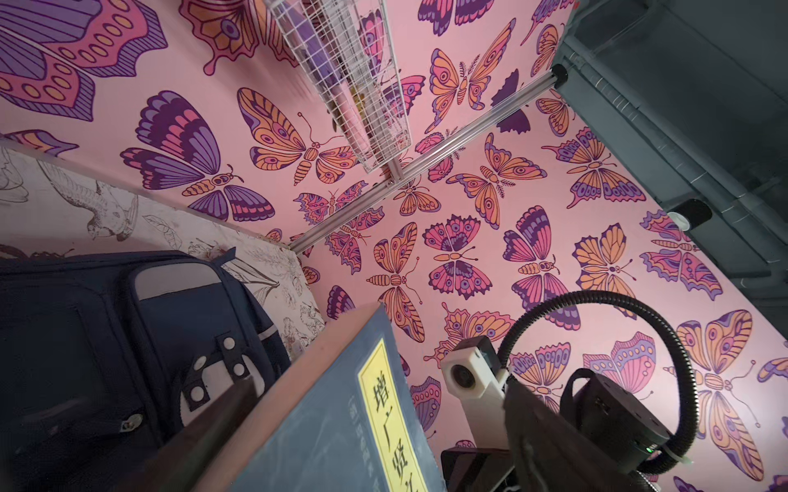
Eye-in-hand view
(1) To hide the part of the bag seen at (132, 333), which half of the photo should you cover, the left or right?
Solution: left
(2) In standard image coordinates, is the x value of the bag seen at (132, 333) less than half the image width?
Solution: yes
